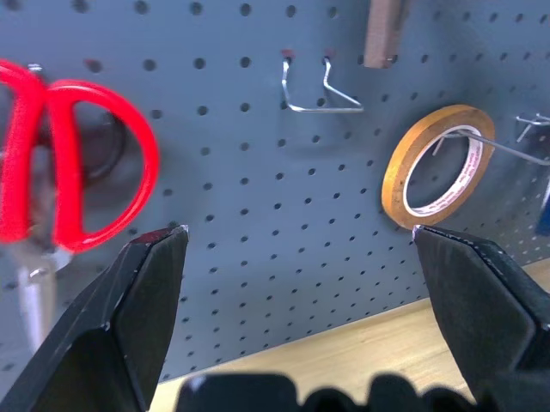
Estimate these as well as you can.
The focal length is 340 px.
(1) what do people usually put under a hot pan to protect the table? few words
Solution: A trivet or heatproof mat
(2) closer to camera: the spot at pixel <345, 267> or the spot at pixel <216, 159>?
Solution: The spot at pixel <216, 159>
(3) Distance, the spot at pixel <345, 267> to the spot at pixel <272, 63>? No need to be exact.
Solution: 19 cm
(4) Say how much deeper the spot at pixel <500, 232> sits than the spot at pixel <121, 390>. No need to be exact.
Solution: 30 cm
(5) Please estimate how far the spot near <323, 109> lies from the spot at pixel <121, 390>. No need to be exact.
Solution: 17 cm
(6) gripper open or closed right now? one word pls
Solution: Open
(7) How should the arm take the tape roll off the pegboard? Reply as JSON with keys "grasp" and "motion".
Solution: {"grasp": "pinch the roll by its outer rim, clear of the metal hook", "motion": "lift slightly, then slide it off the free end of the hook"}
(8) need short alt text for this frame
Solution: Robot gripper facing a tool pegboard
